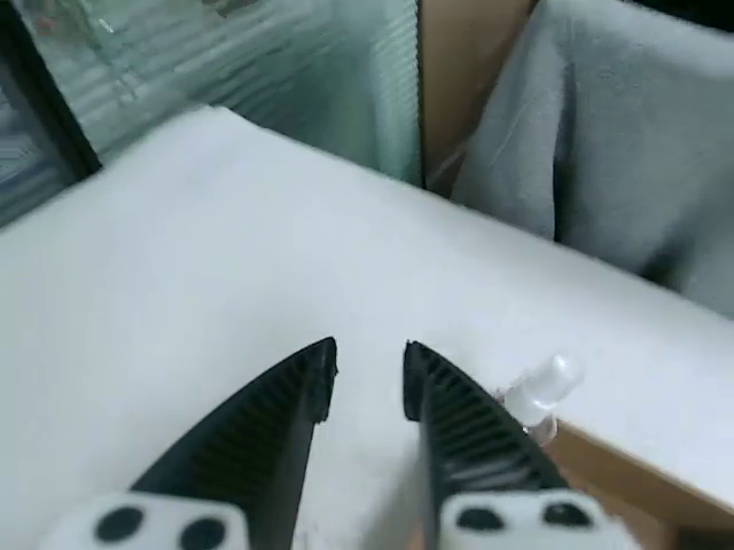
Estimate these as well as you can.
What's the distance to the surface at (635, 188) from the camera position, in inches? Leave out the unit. 15.9
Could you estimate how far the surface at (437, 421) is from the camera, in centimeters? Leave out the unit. 9.9
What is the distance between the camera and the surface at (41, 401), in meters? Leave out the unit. 0.408
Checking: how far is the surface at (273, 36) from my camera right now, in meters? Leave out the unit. 0.736
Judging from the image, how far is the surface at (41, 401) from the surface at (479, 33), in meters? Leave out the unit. 0.952
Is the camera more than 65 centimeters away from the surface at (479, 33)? Yes.
